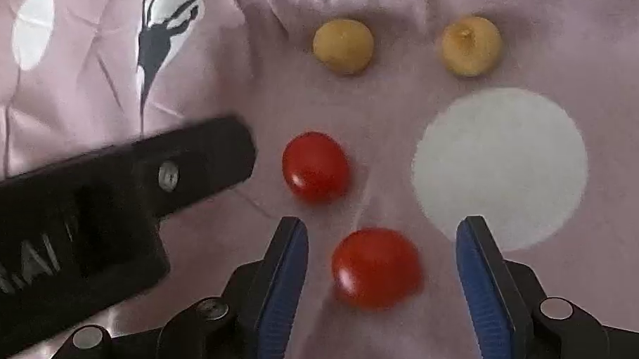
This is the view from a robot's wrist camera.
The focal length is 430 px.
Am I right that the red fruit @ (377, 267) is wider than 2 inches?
no

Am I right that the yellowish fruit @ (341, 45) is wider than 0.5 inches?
yes

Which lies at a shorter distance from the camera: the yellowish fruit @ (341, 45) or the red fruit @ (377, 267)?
the red fruit

